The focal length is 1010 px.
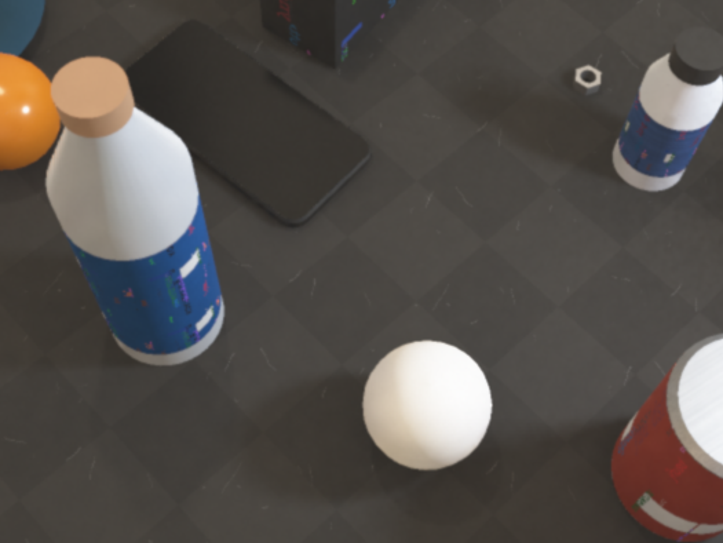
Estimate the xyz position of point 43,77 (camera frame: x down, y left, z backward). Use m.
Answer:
(-0.113, 0.187, -0.602)

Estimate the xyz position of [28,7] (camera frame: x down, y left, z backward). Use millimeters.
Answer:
(-171, 217, -672)

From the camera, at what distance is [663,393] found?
460mm

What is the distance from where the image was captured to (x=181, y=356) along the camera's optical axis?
1.842 ft

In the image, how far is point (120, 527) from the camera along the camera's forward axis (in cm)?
52.4

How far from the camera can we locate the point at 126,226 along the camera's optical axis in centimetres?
44.0

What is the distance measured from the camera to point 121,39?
67.7 centimetres

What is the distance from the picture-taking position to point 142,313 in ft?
1.669

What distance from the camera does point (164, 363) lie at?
1.854 ft

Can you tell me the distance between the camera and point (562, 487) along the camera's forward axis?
1.770ft

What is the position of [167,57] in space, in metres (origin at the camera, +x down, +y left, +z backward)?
(-0.138, 0.125, -0.660)

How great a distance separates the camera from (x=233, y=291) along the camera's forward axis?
591 mm
